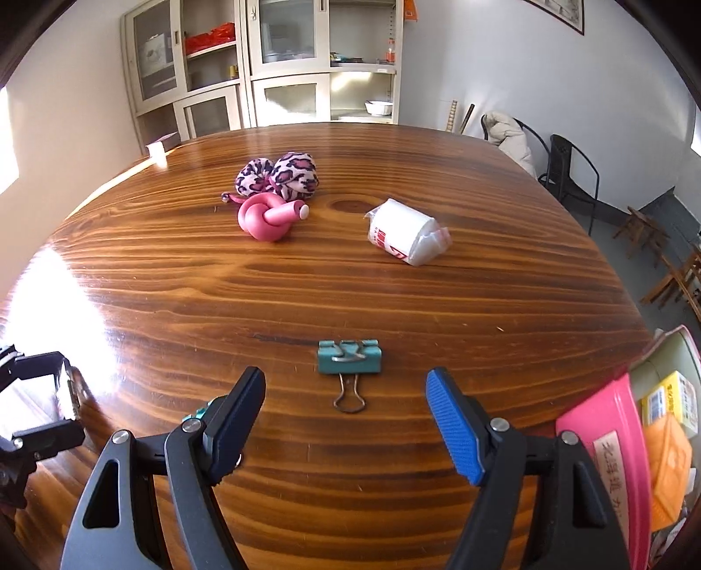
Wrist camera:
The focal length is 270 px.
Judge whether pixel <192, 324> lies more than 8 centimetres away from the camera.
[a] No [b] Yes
[b] Yes
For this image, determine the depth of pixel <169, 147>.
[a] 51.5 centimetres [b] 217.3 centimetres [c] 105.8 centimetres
[a] 51.5 centimetres
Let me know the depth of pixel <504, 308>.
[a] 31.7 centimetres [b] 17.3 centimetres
[b] 17.3 centimetres
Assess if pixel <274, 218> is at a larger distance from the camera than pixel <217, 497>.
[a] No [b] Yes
[b] Yes
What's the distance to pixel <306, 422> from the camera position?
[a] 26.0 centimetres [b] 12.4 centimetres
[b] 12.4 centimetres
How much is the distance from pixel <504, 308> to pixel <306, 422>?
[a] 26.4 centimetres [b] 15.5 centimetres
[b] 15.5 centimetres
